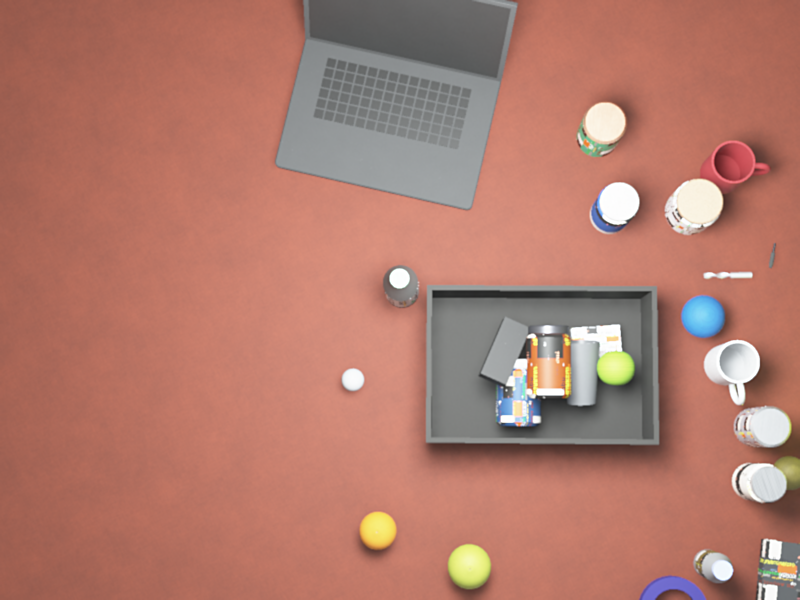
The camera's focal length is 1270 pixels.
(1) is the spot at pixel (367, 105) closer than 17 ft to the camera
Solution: yes
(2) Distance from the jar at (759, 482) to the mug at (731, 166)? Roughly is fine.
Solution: I get 2 ft.
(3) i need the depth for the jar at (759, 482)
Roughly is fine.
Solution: It's about 7 ft away.
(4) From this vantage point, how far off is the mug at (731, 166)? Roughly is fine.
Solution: Estimated at 7 ft.
